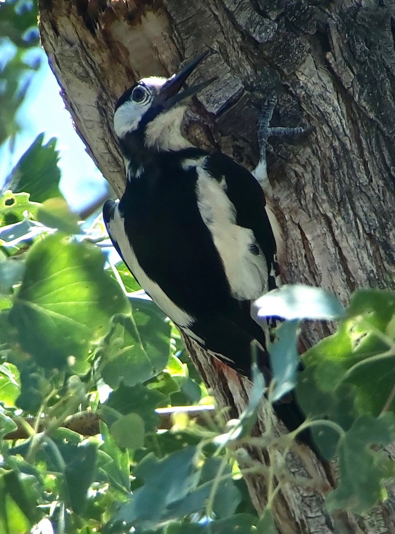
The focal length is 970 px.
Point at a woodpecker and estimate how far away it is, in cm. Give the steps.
Position in the image: (194, 224)
Edge pixels: (143, 79), (290, 426)
Span in the image = sqrt((290 - 143)**2 + (426 - 79)**2) = 377 px
Actual span ~ 20.5 cm
Distance from the camera = focal length * actual span / span in the image = 970 * 20.5 / 377 = 52.7 cm
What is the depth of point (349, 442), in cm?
34.9
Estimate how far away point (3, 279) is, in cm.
35.9
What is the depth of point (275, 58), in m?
0.510
